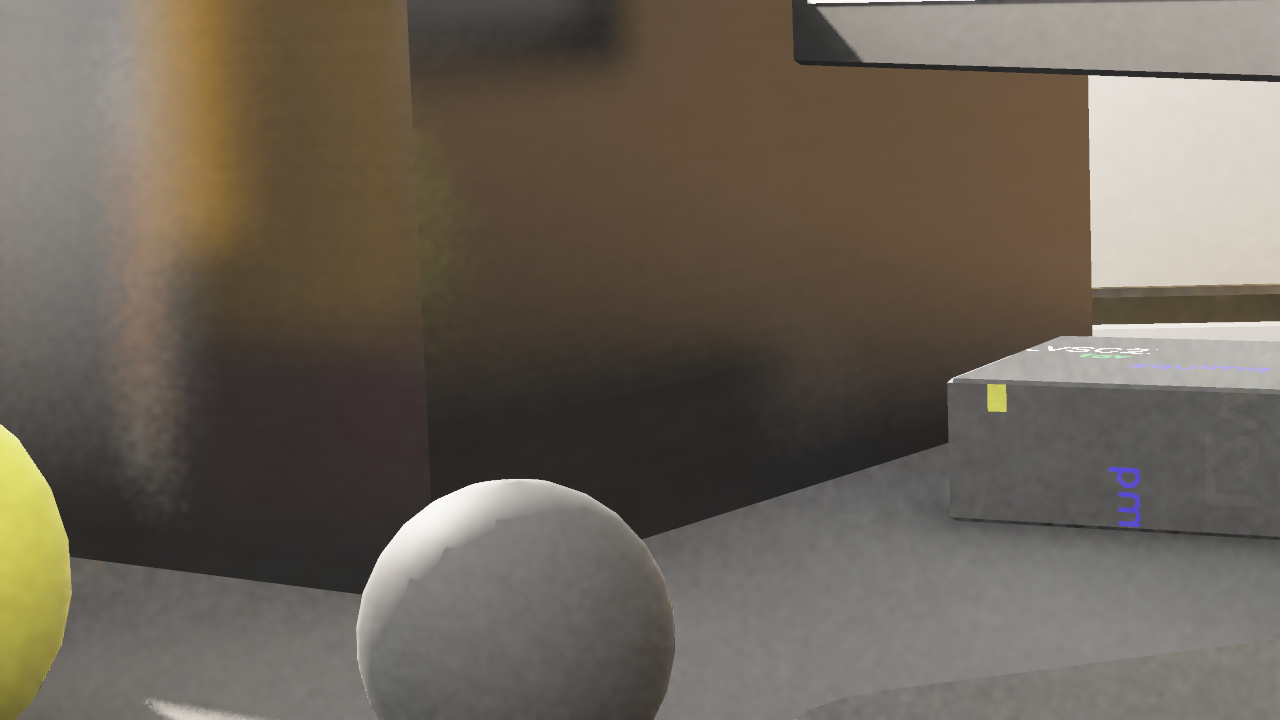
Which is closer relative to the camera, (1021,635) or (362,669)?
(362,669)

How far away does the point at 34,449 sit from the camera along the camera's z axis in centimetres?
54.7

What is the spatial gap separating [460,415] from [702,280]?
79 mm

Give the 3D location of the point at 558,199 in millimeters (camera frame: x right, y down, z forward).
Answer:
(-15, -30, 513)

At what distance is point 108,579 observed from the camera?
0.522 meters

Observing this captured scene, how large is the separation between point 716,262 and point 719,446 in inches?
1.48

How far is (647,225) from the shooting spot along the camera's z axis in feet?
1.762

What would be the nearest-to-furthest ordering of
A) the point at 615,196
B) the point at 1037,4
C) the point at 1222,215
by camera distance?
the point at 1037,4, the point at 615,196, the point at 1222,215

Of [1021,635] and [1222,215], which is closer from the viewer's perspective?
[1021,635]

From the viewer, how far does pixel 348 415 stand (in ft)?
1.629

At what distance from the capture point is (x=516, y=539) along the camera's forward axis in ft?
1.160

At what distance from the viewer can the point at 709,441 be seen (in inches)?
21.98

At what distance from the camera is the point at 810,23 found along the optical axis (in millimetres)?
530

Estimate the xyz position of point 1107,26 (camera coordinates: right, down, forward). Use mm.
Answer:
(71, -51, 420)

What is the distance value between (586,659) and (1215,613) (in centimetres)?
15.1

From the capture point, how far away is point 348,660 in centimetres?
45.1

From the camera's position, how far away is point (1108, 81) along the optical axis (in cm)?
152.7

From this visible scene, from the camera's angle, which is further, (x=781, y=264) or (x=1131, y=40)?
(x=781, y=264)

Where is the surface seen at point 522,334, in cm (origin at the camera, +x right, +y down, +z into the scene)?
(-2.2, -0.5, 50.7)

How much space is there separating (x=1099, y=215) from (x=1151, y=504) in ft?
3.379

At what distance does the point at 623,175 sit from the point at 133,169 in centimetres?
9.3

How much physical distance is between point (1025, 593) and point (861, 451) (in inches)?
5.09

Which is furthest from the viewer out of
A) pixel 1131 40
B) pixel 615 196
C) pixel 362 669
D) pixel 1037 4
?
pixel 615 196
